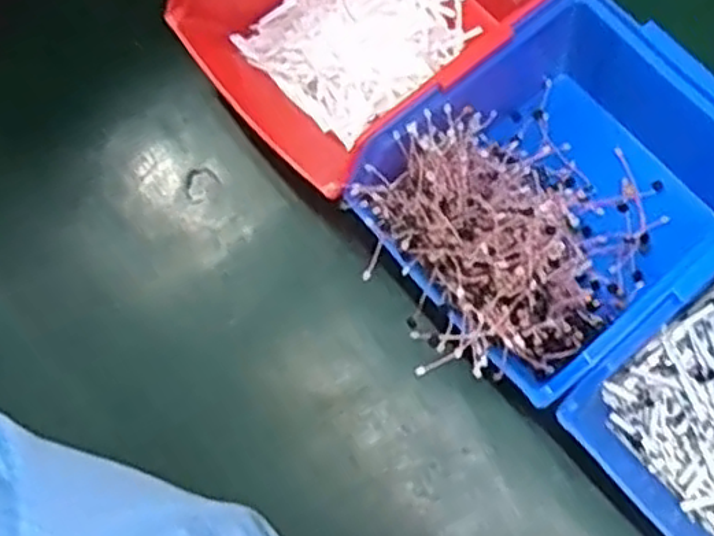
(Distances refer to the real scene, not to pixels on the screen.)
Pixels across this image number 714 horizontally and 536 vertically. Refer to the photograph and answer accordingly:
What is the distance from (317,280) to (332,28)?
4.79 inches

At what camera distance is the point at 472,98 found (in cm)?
35.4

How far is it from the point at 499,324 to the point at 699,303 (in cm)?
10.0

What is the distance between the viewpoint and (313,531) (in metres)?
0.352

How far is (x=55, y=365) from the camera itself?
1.272 ft

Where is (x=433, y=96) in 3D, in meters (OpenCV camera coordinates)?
(0.032, -0.068, 0.337)

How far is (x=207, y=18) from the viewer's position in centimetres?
39.3

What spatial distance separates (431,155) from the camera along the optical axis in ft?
1.111

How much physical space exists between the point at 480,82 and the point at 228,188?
0.128 metres

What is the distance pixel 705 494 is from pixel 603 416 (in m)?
0.049

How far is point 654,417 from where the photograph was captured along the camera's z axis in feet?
1.105

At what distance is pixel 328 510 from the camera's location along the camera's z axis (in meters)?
0.355

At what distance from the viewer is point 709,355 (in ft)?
1.125

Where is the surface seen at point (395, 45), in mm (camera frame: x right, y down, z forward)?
(20, -104, 398)

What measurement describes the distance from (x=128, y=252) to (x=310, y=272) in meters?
0.087

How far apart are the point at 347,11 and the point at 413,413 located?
0.629ft

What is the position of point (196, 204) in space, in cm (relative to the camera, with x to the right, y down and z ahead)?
(-7.2, -2.9, 40.2)

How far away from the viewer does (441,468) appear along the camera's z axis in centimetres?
35.8
